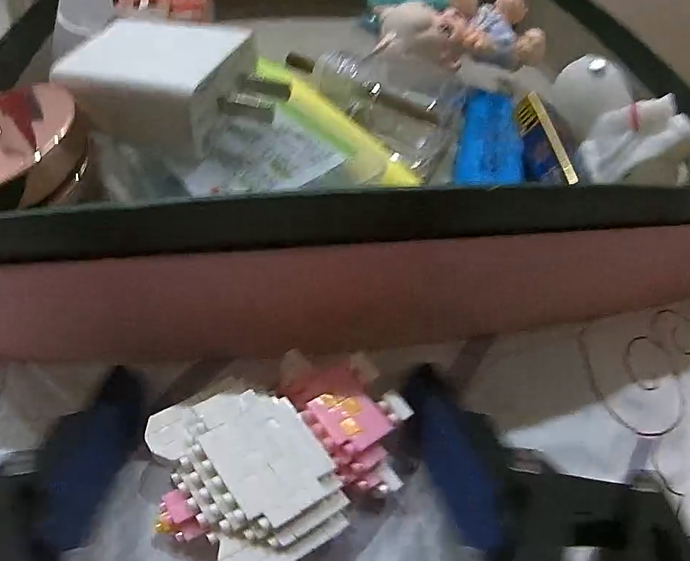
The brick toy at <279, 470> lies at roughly 8.1 cm from the camera.
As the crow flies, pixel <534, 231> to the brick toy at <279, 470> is 7.0 cm.
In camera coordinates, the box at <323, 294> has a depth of 9.5 cm.
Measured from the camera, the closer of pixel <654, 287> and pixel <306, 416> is pixel <306, 416>.
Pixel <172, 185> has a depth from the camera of 10.0 cm.
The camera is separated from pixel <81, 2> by 13.3 cm.
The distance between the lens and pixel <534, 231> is 9.1 cm.
